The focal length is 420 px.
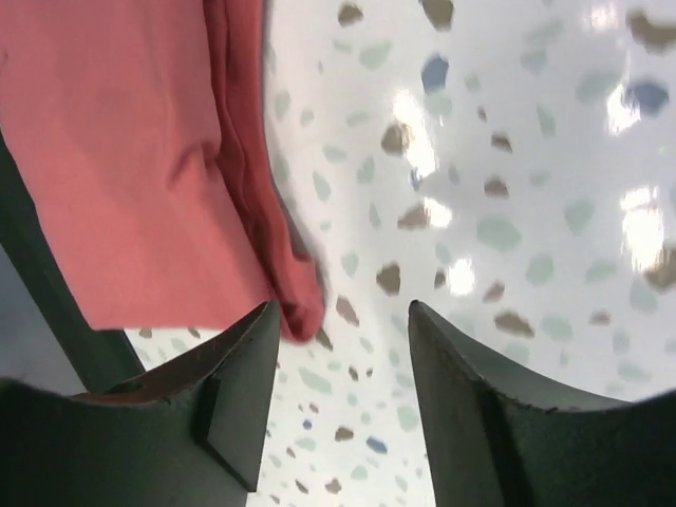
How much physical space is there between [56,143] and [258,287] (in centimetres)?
16.8

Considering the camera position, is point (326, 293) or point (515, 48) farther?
point (326, 293)

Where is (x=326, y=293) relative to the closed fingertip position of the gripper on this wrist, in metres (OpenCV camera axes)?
(-0.011, 0.003, 0.109)

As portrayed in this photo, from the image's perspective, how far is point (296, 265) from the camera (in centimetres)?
23.8

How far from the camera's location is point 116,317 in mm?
314

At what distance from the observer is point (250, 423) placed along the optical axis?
0.350ft

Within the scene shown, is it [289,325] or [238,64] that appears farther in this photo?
[289,325]

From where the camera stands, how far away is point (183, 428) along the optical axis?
6.4cm

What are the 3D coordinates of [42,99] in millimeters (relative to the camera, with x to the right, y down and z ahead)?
(-190, -100, 257)

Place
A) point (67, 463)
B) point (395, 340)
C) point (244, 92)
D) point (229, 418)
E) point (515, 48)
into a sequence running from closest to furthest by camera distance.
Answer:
1. point (67, 463)
2. point (229, 418)
3. point (515, 48)
4. point (244, 92)
5. point (395, 340)

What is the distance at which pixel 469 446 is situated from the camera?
79mm

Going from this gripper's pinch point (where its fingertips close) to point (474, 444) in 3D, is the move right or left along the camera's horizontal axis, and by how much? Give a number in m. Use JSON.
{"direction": "right", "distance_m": 0.025}

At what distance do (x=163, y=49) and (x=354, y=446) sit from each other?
0.898 feet

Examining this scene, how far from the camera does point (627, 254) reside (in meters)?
0.177

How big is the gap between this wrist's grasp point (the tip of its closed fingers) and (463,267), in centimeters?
8.9

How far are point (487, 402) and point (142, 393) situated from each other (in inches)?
2.27

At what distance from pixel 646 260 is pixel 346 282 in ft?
0.485

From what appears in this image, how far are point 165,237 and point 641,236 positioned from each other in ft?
0.844

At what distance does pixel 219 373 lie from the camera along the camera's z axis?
0.274 ft

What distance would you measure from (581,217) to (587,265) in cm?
2.3

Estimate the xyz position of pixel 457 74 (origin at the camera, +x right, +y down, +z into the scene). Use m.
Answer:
(0.048, -0.081, 0.179)

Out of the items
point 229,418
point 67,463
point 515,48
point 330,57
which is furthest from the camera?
point 330,57

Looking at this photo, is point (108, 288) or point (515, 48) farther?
point (108, 288)

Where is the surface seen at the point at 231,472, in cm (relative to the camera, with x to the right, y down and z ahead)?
(-2.5, 4.6, 9.0)

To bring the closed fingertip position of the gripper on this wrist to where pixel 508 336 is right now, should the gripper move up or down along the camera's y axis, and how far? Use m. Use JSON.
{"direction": "down", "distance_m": 0.022}

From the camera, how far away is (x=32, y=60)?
0.829ft

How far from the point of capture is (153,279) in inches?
11.19
